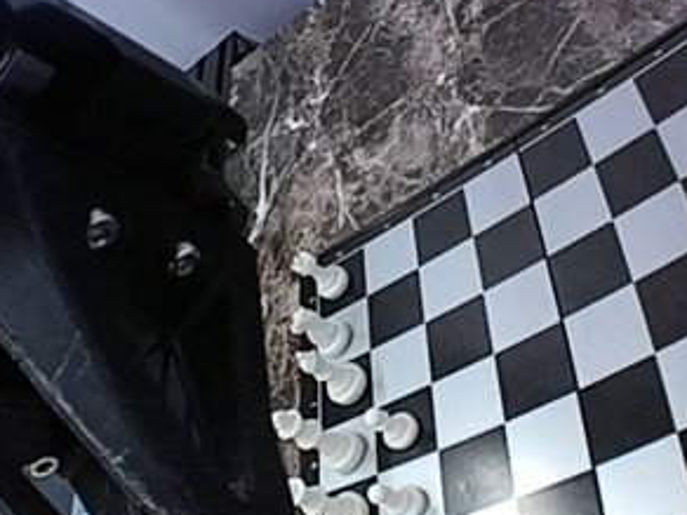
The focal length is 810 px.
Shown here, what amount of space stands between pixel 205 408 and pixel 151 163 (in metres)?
0.048

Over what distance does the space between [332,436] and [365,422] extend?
17mm

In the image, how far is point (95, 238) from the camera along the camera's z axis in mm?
126

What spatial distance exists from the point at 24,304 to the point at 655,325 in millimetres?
232

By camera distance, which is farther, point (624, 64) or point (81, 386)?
point (624, 64)

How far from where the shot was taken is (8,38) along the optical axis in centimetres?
12.7

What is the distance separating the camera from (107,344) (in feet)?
0.362

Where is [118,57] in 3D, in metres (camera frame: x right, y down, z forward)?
(-0.040, -0.036, 0.139)

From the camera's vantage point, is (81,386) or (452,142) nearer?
(81,386)

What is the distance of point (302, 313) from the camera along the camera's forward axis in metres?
0.373

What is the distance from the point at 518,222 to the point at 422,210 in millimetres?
62

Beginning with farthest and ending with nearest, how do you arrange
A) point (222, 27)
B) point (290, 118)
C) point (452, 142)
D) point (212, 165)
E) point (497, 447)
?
point (222, 27), point (290, 118), point (452, 142), point (497, 447), point (212, 165)

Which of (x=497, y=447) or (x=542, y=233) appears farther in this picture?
(x=542, y=233)

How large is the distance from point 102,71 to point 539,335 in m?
0.223

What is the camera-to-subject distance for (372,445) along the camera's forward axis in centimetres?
34.5

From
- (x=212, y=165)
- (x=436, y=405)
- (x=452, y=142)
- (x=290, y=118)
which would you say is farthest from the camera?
(x=290, y=118)

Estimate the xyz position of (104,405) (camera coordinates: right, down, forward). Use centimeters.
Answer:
(-3.3, 2.1, 10.7)

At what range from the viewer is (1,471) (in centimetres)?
11.8

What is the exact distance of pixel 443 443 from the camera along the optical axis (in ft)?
1.054

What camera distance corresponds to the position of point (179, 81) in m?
0.152

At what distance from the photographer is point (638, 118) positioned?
0.327 metres

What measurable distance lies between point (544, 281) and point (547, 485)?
86mm

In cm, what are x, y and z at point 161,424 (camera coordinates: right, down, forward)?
(-2.5, 2.4, 10.9)
